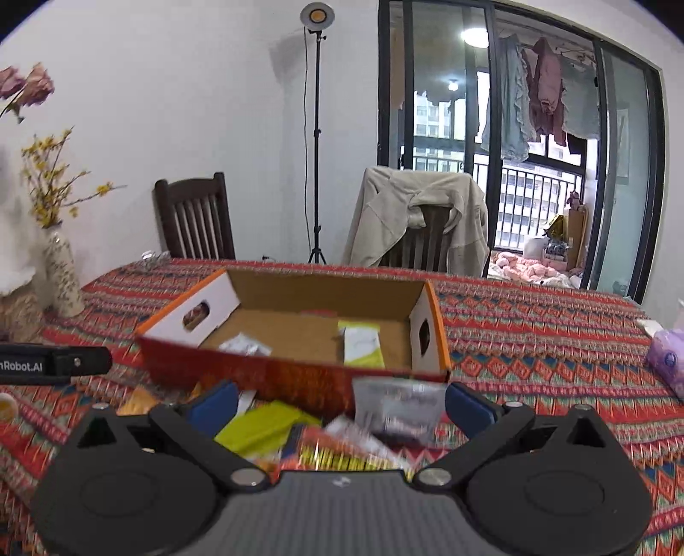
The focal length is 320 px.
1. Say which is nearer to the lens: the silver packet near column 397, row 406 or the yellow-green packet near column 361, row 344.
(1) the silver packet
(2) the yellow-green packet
(1) the silver packet
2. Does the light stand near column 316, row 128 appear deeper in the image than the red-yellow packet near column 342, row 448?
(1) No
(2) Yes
(2) Yes
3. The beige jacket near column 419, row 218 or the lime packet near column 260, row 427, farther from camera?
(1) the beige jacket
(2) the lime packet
(1) the beige jacket
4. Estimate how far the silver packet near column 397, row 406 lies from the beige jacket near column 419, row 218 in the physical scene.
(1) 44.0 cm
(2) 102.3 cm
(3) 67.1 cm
(2) 102.3 cm
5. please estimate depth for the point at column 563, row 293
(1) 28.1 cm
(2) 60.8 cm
(2) 60.8 cm
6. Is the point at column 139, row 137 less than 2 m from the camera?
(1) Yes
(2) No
(1) Yes
